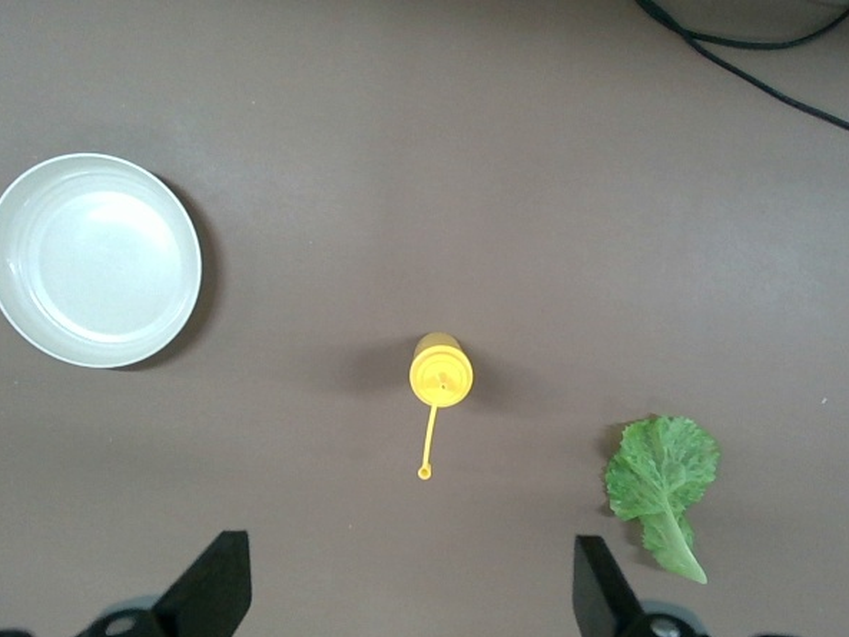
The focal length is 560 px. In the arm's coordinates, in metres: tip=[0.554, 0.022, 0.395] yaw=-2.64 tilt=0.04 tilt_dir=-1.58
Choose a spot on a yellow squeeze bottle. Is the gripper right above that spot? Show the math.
Yellow squeeze bottle: pixel (441, 375)
Going straight down, the gripper lands at: (428, 400)
Gap right in the picture ≈ 0.010 m
Gap up in the picture ≈ 0.018 m
Picture right, in the arm's axes = (cos(yaw), sin(yaw)) = (cos(-2.64), sin(-2.64)) = (-0.877, -0.481)
Picture up, in the arm's axes = (-sin(yaw), cos(yaw)) = (0.481, -0.877)
Move = gap right × picture right + gap up × picture up = 0.010 × (-0.877, -0.481) + 0.018 × (0.481, -0.877) = (0.000, -0.021) m
Target = tip + move = (0.554, 0.022) + (0.000, -0.021) = (0.554, 0.001) m
Distance to move = √(0.000² + (-0.021)²) = 0.021 m
Lined up (within 0.02 m)? 0.021 ≥ 0.02, so no
